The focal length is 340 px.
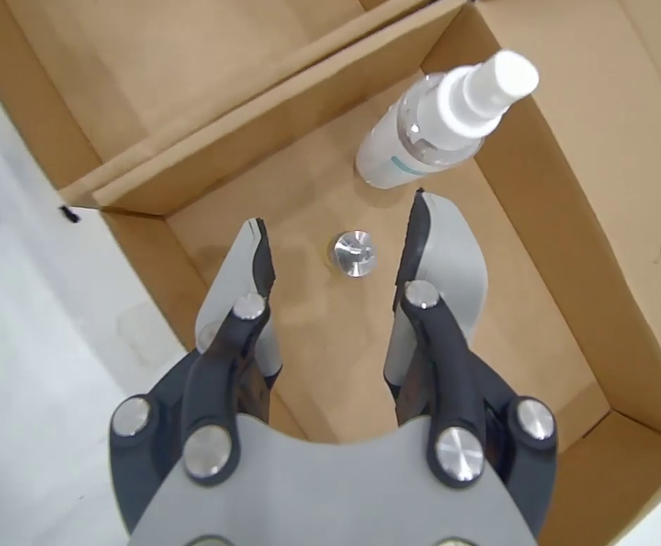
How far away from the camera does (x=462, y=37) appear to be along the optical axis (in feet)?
0.56

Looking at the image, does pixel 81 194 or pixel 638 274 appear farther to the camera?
pixel 638 274

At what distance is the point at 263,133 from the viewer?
0.576 feet

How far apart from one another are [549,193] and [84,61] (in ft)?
0.99

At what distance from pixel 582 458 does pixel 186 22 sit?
0.42 m

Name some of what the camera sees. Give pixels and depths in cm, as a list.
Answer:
- small metal disc (351,254): 18.3 cm
- upright bottle (433,125): 11.6 cm

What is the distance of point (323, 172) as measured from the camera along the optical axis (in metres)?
0.22

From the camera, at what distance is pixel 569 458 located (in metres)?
0.26

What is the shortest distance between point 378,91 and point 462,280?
0.17 meters

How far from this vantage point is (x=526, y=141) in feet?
0.60

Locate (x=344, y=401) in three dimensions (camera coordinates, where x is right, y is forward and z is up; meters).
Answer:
(0.008, 0.242, -0.086)

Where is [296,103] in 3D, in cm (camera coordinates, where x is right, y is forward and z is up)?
(-1.9, 16.2, 8.5)

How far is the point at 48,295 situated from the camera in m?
0.22

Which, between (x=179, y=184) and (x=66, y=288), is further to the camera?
(x=66, y=288)

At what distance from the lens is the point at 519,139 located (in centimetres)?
18.6

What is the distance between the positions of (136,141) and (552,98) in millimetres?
251

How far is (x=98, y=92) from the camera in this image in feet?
0.65

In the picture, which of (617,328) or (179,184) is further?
(617,328)
